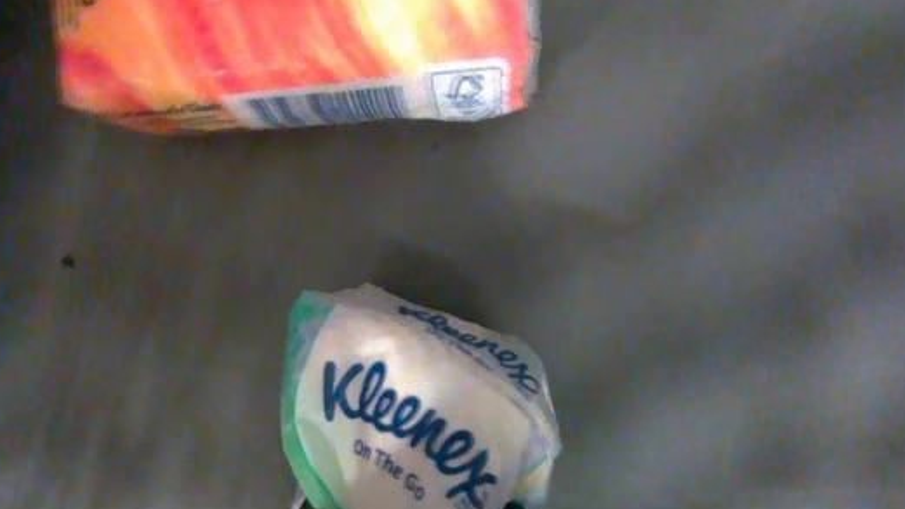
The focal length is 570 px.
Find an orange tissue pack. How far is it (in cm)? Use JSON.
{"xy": [179, 61], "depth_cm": 8.5}
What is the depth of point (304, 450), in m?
0.080
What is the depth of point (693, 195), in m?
0.095
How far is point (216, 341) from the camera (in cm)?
11.3
